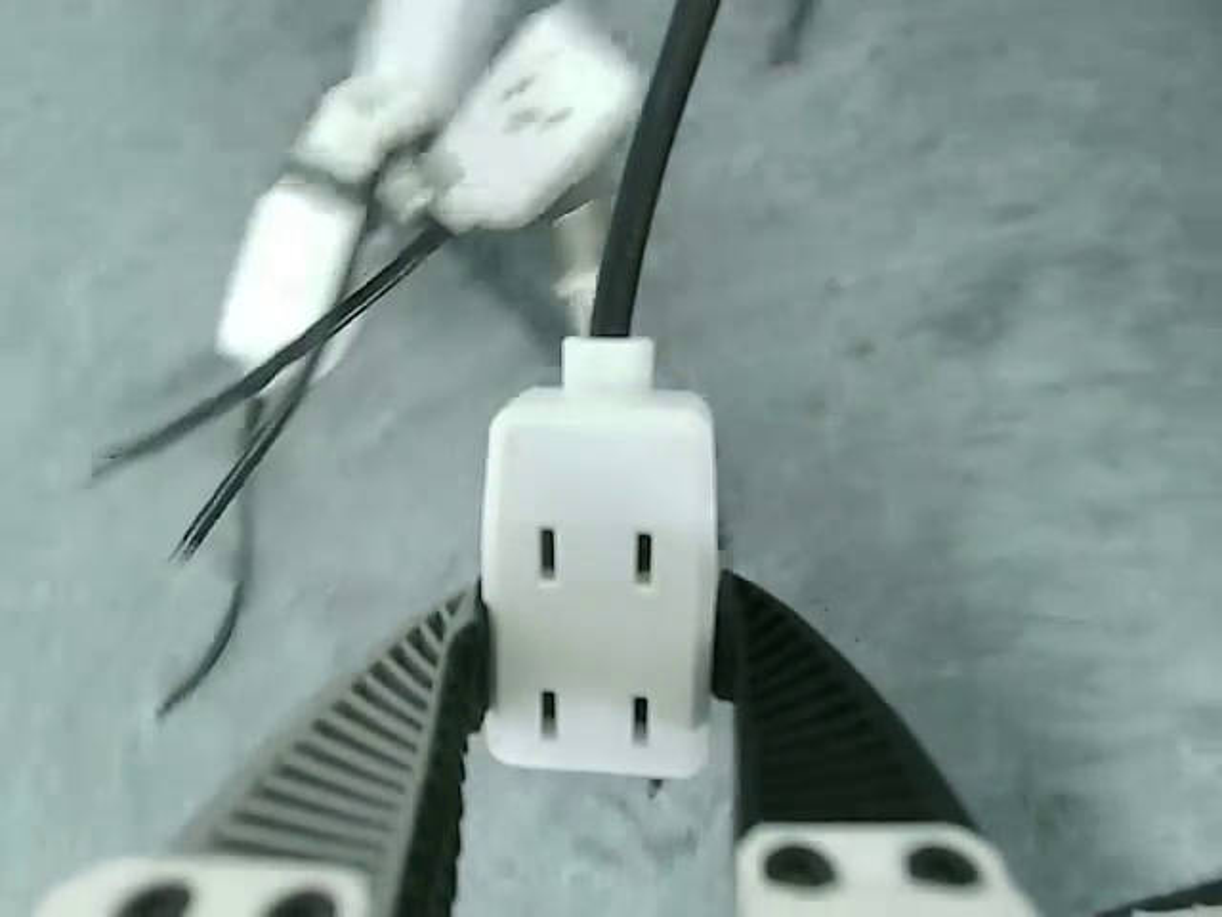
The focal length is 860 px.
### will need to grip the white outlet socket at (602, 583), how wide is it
About 3.3 centimeters.

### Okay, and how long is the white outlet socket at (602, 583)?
About 6.1 centimeters.

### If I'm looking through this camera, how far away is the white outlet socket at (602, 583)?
About 11.8 centimeters.

